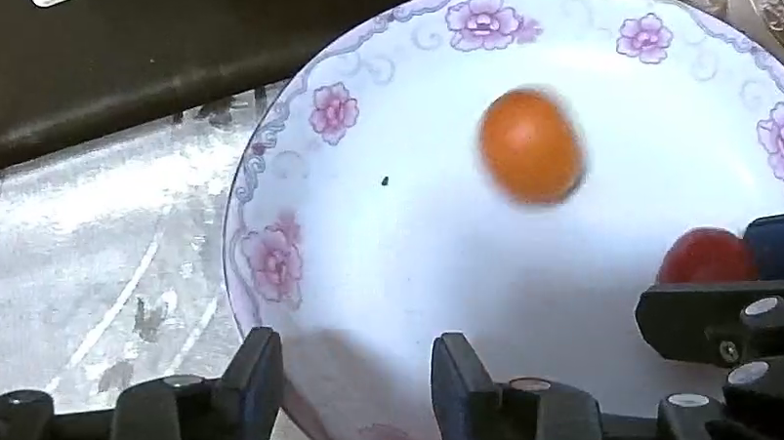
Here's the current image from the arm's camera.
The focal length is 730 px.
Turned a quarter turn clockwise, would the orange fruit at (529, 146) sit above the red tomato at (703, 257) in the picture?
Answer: yes
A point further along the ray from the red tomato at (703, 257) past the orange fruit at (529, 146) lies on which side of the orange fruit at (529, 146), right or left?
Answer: left
